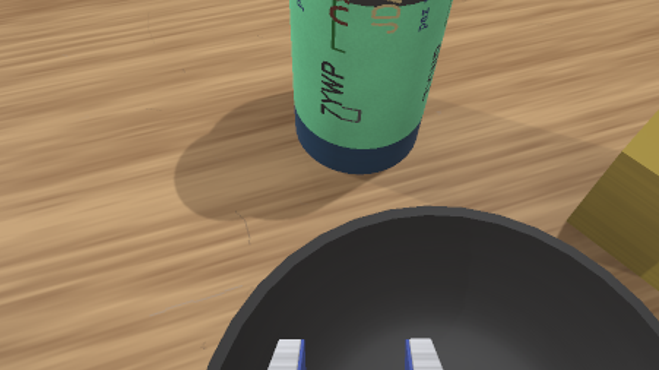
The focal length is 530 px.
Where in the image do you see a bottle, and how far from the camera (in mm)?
(368, 16), 126 mm

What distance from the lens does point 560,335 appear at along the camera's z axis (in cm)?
14.5

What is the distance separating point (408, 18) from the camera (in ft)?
0.417

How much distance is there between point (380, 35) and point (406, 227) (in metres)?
0.053

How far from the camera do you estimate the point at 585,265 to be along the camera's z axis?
140 mm

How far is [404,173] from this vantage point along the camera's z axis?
0.184 meters

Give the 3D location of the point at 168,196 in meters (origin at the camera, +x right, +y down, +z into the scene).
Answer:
(-0.052, 0.004, 0.177)

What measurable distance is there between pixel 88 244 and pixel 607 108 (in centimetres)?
19.1

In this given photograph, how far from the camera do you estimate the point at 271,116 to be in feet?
0.645

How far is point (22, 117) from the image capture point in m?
0.193

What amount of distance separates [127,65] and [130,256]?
82 millimetres

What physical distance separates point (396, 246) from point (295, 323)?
3.5cm

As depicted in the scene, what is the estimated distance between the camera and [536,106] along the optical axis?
0.664ft

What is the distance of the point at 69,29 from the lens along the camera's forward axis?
21.8 cm

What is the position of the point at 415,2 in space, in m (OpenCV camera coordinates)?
(0.021, -0.043, 0.124)
